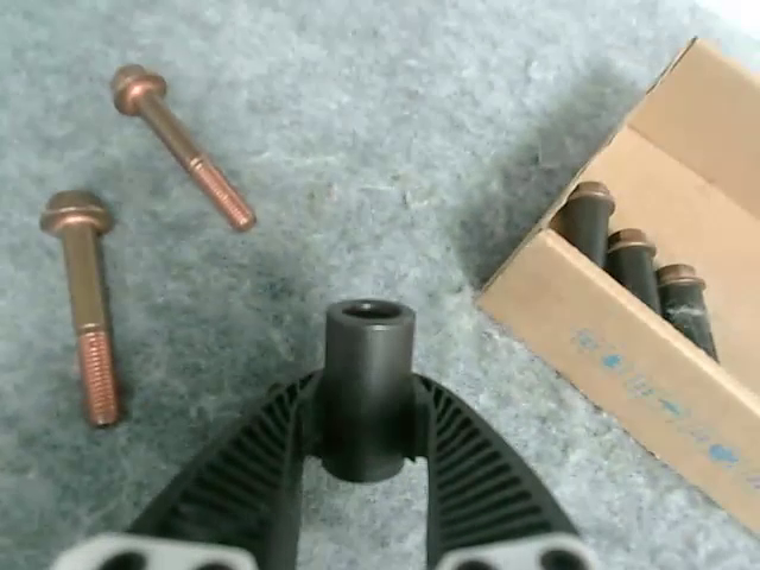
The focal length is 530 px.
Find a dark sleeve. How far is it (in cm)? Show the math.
Position in the image: (369, 344)
Endpoints: (367, 299), (367, 482)
Size in the image = 482 − 299 = 183 px
Actual size ≈ 4.0 cm
Depth = focal length × actual size ÷ size in the image = 530 × 4.0 ÷ 183 = 11.6 cm
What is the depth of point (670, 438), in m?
0.18
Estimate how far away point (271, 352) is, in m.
0.17
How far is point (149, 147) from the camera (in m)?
0.19
